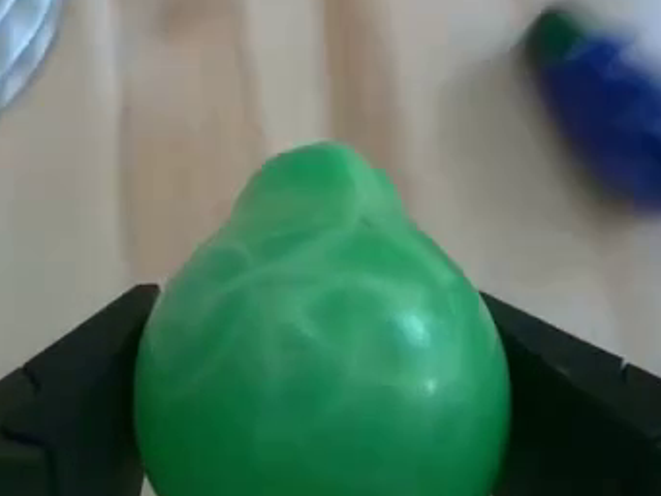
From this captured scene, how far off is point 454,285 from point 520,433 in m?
0.021

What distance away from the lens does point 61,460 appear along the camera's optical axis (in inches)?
2.39

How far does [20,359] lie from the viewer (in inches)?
6.34

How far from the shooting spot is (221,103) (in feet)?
0.619

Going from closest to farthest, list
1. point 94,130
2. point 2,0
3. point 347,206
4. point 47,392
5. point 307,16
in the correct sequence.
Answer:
point 47,392 → point 347,206 → point 2,0 → point 94,130 → point 307,16

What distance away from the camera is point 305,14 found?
7.92 inches

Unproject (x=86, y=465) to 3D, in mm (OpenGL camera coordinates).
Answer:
(-27, -24, -68)

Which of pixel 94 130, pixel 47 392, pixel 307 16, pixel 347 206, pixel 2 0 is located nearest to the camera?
pixel 47 392

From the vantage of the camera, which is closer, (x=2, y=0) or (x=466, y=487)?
(x=466, y=487)

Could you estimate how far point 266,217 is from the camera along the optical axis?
3.42 inches

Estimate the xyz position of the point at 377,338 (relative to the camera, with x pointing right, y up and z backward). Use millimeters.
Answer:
(5, -10, -72)

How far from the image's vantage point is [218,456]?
71mm

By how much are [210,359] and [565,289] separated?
146mm

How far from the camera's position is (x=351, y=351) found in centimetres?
7.1

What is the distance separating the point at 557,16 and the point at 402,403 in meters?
0.157

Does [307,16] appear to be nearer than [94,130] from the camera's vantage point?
No

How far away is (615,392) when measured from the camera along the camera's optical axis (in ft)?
0.241

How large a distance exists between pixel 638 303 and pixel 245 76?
134mm

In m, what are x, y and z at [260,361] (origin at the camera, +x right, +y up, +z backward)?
(-0.008, -0.012, -0.070)

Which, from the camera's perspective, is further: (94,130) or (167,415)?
(94,130)

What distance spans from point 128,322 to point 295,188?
0.100 ft

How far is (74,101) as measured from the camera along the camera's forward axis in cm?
18.0

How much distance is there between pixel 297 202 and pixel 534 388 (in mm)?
38
